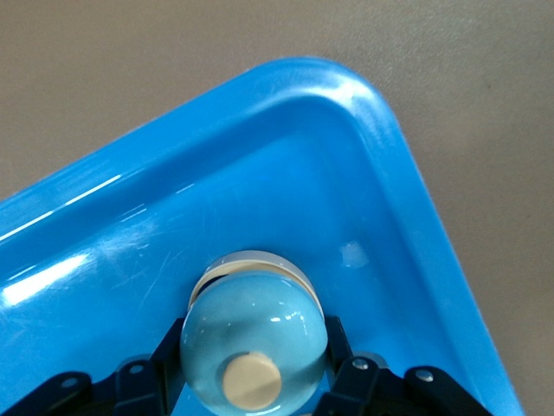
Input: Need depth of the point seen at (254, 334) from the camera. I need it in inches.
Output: 4.7 inches
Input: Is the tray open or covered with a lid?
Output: Open
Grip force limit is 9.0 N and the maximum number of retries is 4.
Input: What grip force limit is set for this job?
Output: The grip force limit is 9.0 N.
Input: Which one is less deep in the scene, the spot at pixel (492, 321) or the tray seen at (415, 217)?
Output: the tray seen at (415, 217)
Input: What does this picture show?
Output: A glossy, rounded pale blue object with a cream circle on it sits between black gripper parts above a bright blue tray on a brownish-grey surface.
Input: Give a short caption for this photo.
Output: Gripper with rounded object over tray
